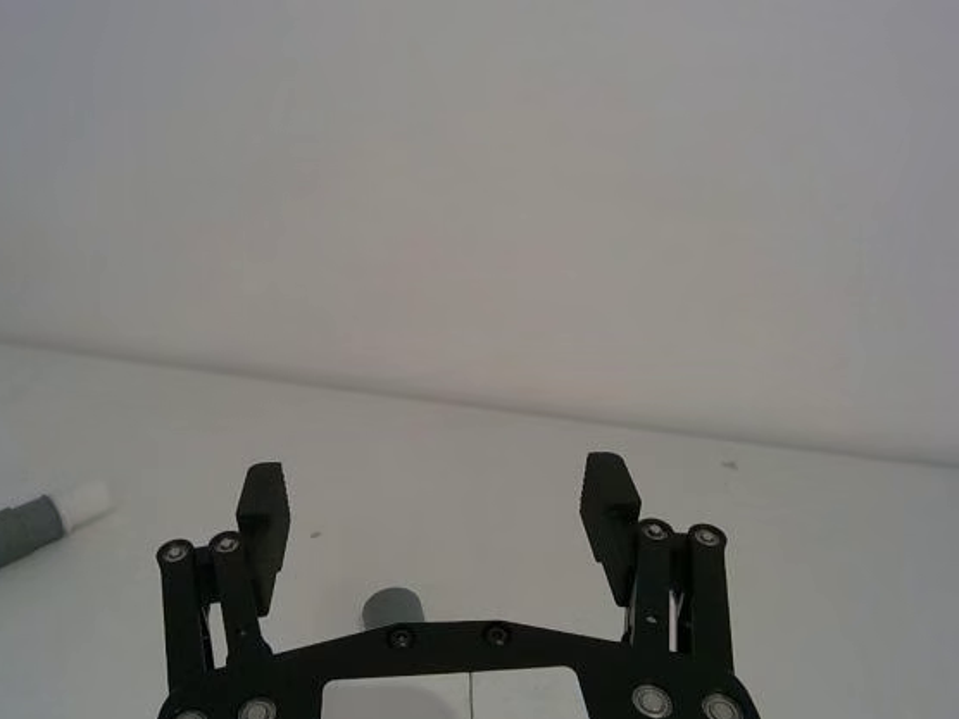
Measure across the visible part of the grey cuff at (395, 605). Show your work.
True span ~ 2.5 cm
Edge pixels: (362, 610), (419, 602)
Span in the image = sqrt((419 - 362)**2 + (610 - 602)**2) = 58 px
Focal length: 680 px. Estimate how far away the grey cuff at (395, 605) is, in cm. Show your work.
Depth = focal length * true span / span in the image = 680 * 2.5 / 58 = 29.3 cm
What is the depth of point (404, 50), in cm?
37.5
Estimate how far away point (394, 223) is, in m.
0.432
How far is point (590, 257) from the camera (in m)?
0.423
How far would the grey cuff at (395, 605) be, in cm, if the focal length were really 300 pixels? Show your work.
Depth = focal length * true span / span in the image = 300 * 2.5 / 58 = 12.9 cm
